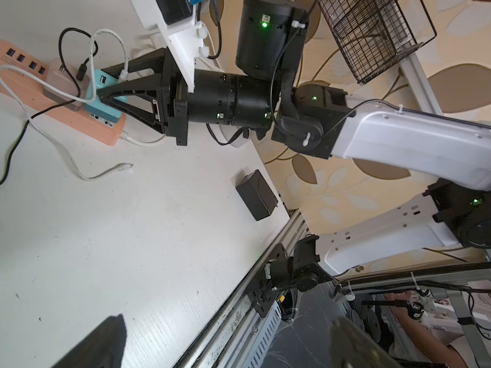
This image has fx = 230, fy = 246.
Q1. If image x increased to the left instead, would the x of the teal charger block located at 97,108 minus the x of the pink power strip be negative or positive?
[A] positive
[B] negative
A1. B

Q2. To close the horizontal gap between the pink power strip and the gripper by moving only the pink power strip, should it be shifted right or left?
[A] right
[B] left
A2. A

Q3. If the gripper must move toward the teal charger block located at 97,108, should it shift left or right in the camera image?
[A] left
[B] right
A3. A

